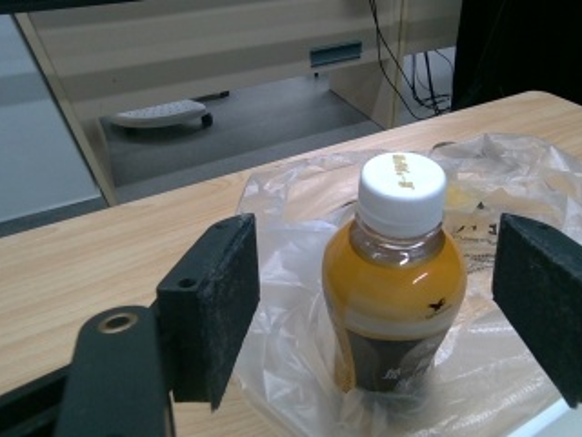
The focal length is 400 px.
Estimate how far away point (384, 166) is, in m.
0.139
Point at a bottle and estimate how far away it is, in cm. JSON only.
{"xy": [391, 266], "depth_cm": 14.1}
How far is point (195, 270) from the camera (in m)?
0.074
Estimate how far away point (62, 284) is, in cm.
31.8
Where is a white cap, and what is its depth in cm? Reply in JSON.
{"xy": [402, 182], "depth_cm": 13.1}
